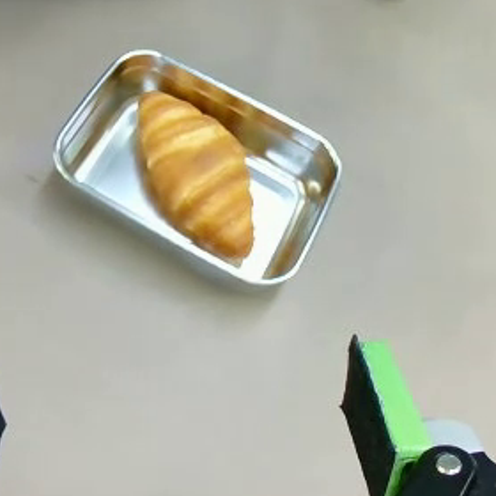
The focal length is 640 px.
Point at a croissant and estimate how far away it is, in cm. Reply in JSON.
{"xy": [195, 169], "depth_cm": 44.9}
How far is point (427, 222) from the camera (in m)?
0.500
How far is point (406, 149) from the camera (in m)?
0.530
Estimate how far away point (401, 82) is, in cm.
56.3
